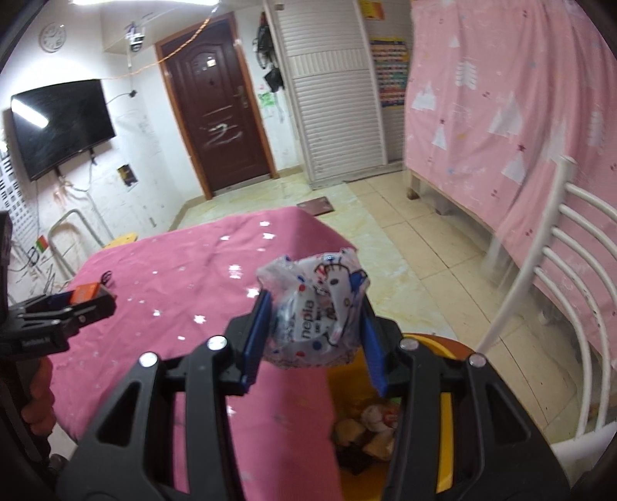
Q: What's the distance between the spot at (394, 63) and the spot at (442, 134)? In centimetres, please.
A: 111.8
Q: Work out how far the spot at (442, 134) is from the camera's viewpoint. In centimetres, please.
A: 110.2
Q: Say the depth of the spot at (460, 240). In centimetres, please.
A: 124.8
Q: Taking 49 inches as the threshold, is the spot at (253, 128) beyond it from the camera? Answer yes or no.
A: yes
